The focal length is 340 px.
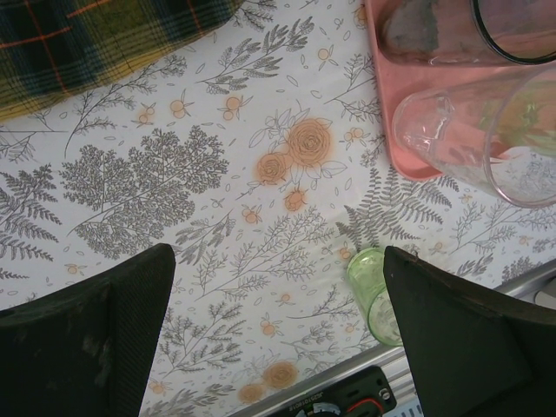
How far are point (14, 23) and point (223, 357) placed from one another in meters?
0.35

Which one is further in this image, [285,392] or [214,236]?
[285,392]

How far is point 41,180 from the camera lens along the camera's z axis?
0.958 ft

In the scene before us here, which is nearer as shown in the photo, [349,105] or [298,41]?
[298,41]

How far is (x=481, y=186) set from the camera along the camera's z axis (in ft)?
0.69

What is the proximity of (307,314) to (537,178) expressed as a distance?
0.810 ft

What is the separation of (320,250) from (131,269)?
0.857 ft

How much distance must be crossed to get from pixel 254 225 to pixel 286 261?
0.05m

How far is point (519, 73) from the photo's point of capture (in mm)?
191

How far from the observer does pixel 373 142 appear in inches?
12.87

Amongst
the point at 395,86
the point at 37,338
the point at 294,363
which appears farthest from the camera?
the point at 294,363

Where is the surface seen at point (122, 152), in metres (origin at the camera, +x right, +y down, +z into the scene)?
(-0.133, -0.049, 0.295)

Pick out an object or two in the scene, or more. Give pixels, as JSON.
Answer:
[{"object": "green glass", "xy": [372, 290]}]

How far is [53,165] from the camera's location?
0.29 metres

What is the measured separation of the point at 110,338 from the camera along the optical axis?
0.09 meters

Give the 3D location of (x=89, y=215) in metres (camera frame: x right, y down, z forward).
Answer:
(-0.168, 0.006, 0.307)

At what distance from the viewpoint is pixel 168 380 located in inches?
14.71

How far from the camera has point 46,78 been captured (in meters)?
0.25
